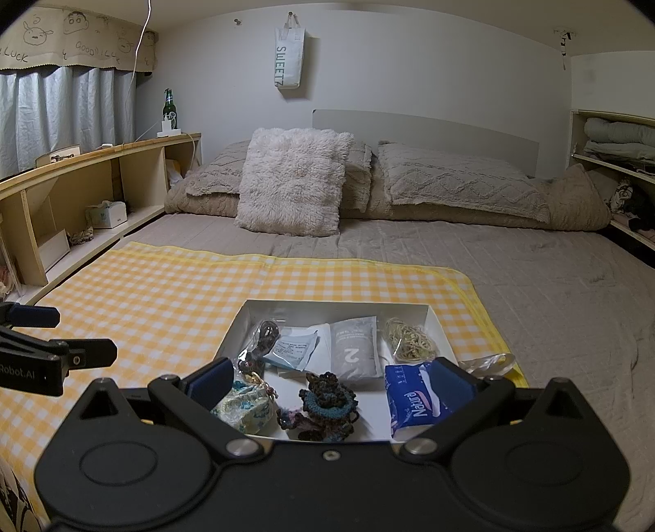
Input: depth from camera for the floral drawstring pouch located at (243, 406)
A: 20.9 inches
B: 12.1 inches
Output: B
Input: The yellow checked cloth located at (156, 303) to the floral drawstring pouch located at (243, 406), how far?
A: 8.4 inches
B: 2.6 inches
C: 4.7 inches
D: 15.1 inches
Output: D
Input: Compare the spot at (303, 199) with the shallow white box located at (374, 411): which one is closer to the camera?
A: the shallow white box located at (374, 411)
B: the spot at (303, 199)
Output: A
